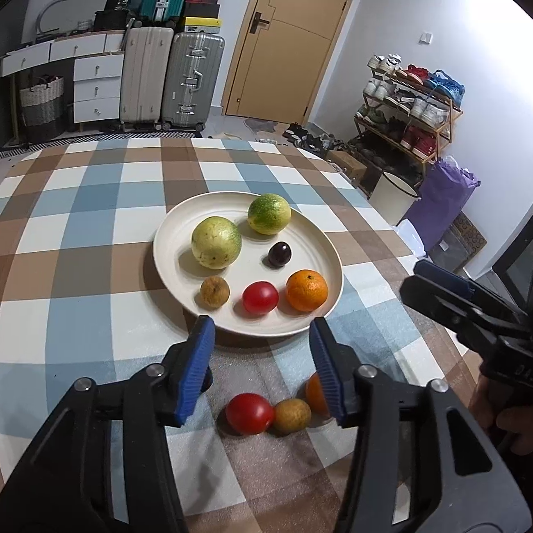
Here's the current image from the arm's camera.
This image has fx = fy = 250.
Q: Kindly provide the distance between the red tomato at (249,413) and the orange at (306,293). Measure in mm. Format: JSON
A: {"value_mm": 116}
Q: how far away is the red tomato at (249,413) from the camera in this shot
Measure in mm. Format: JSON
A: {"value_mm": 142}
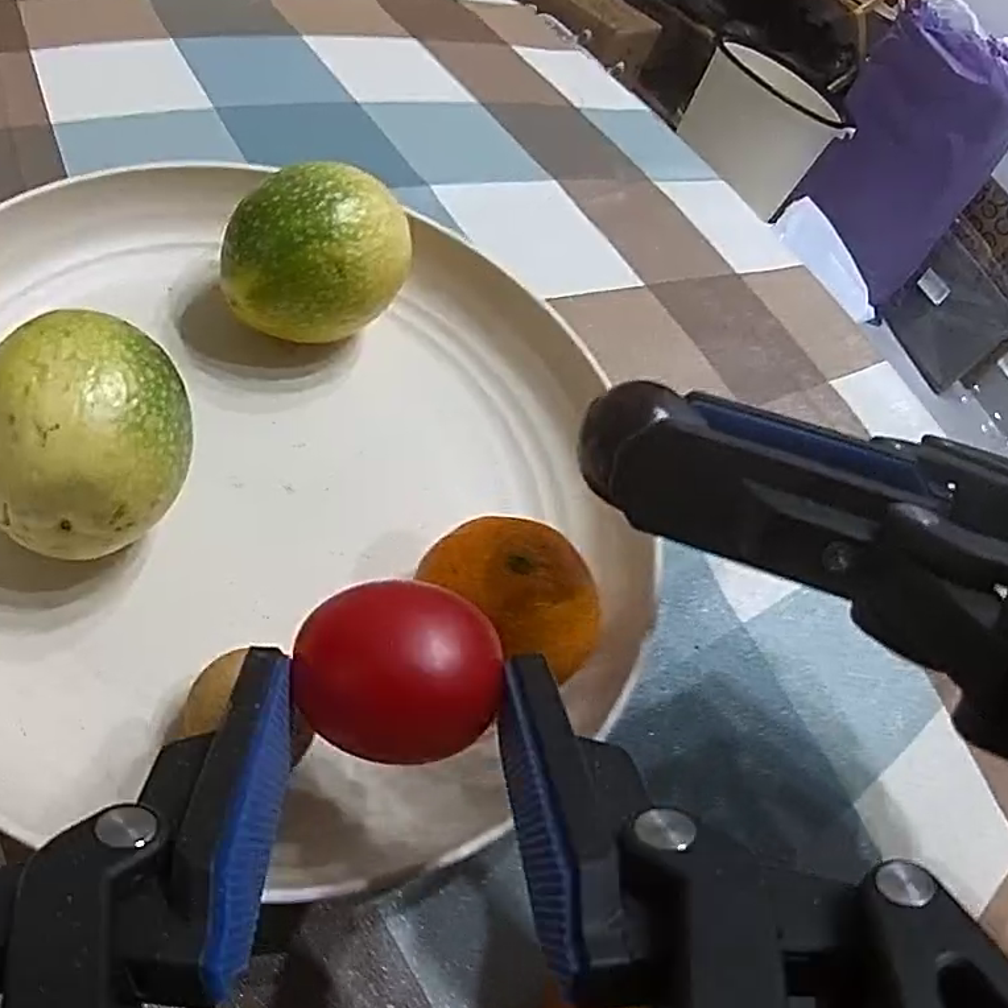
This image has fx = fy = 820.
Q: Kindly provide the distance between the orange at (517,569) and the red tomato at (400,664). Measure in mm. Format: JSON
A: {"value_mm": 52}
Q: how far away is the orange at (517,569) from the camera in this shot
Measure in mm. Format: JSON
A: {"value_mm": 159}
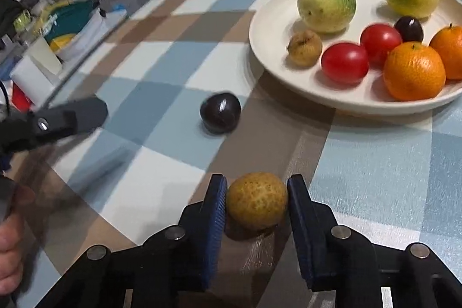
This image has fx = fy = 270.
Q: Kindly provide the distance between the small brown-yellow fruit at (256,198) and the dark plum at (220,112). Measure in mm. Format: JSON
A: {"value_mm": 74}
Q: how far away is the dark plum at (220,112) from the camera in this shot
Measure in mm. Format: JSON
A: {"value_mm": 168}
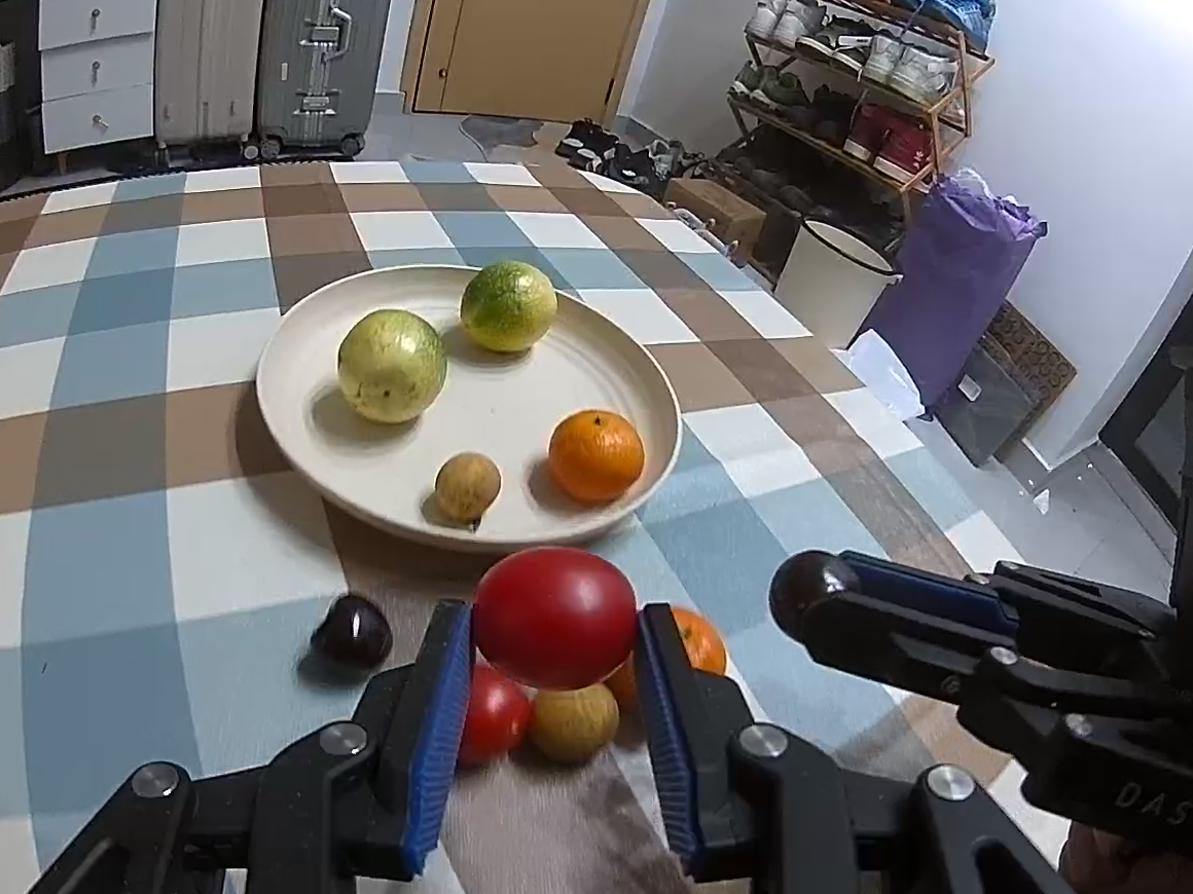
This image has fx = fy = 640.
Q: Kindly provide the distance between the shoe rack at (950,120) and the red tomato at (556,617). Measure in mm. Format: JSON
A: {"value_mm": 1731}
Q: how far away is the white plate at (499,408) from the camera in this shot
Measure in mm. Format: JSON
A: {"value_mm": 311}
